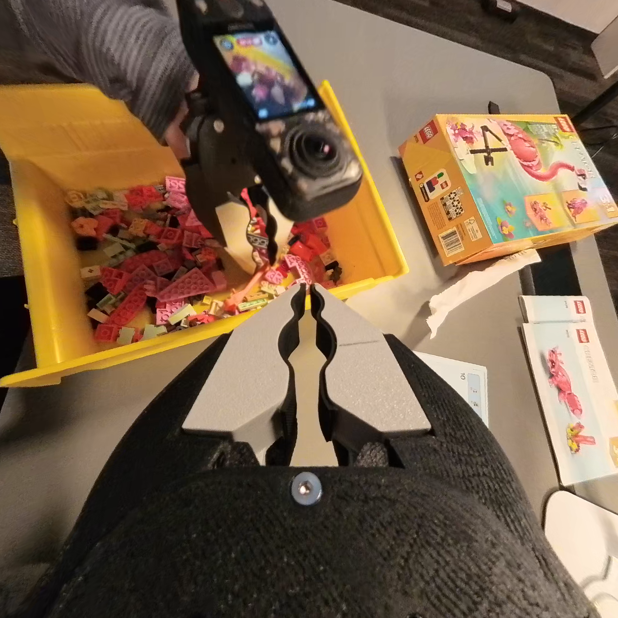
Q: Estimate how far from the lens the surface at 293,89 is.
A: Roughly 120 mm.
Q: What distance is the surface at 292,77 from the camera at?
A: Somewhere near 122 mm.
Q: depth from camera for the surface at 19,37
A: 543 mm.
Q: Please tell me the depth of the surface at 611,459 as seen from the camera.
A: The camera is 334 mm from the surface at 611,459.
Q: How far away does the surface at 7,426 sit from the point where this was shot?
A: Maybe 216 mm.
